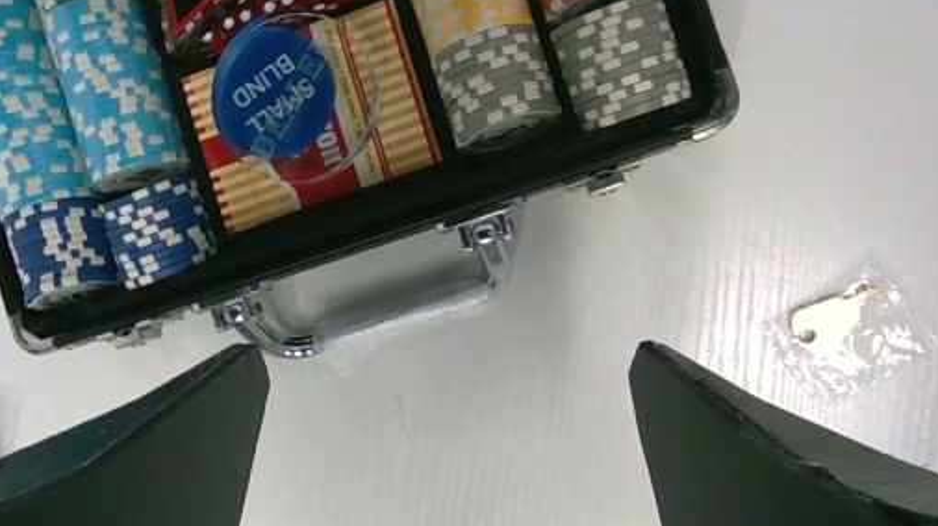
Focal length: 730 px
Query: fingertips to the small plastic bag seen at (848, 339), forward component along the gripper's axis only (cm)?
Result: approx. 7.2cm
Query: In this wrist-cam shot, is the small plastic bag seen at (848, 339) on the left or the right side of the fingers?
Result: right
Query: Hey, is the hand aimed at the case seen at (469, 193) to within about 4cm? Yes or no?
Result: no
